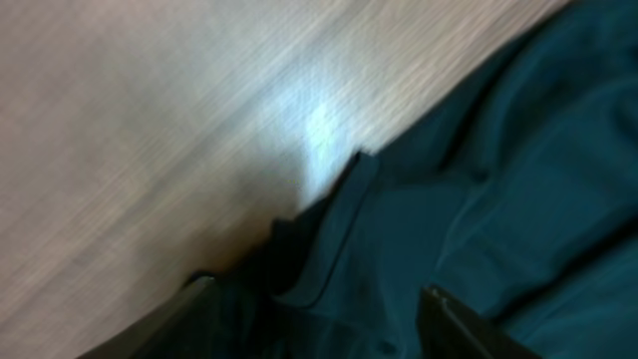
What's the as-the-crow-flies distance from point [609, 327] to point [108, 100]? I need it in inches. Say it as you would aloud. Fifteen inches
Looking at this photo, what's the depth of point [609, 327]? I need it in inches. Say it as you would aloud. Nine inches
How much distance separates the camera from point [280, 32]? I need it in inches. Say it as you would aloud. Nine inches
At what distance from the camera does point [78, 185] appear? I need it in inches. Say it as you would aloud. Eight inches
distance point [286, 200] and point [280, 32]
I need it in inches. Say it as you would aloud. Four inches
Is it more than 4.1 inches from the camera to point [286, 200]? Yes
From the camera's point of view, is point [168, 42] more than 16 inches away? No
